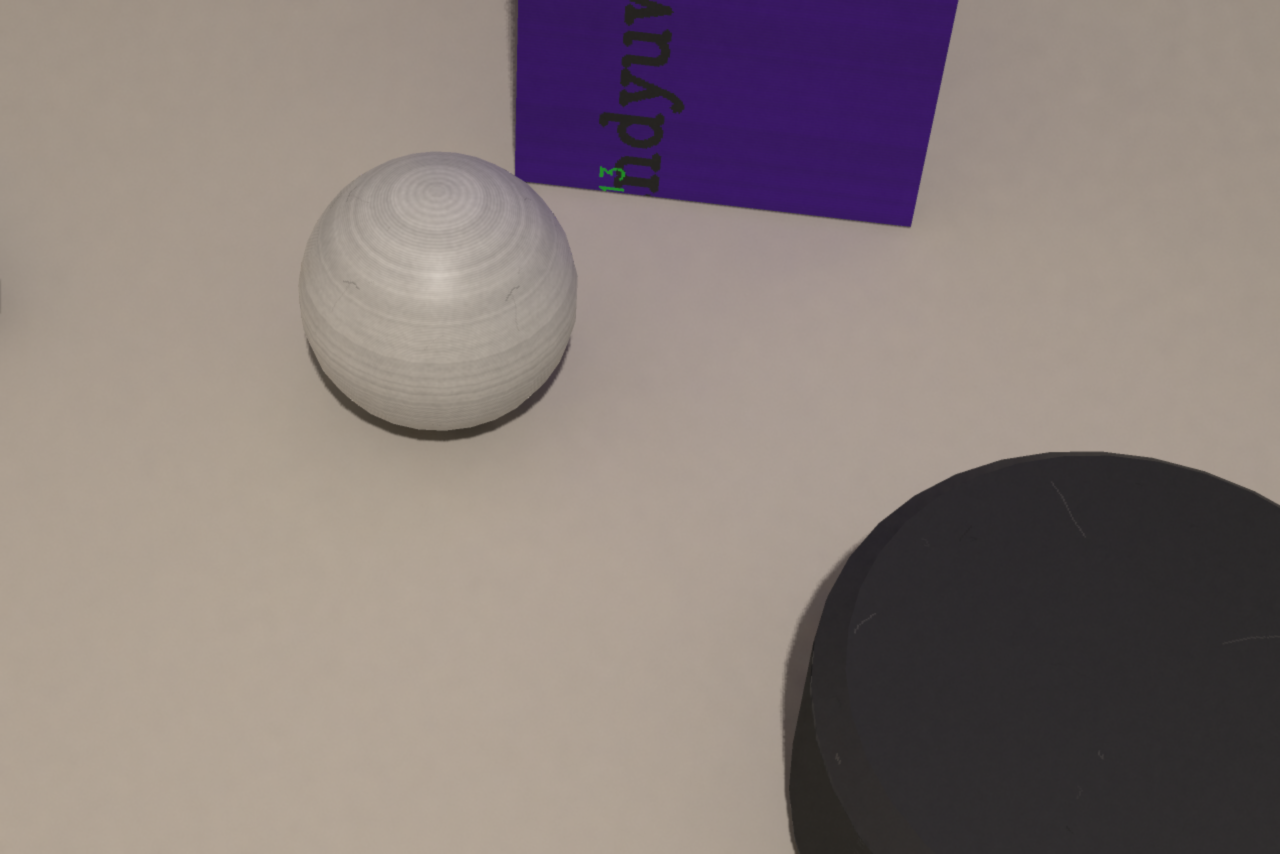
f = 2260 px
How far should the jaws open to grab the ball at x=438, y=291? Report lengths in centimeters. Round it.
around 4 cm

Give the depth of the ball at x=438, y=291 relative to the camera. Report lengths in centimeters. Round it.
around 33 cm

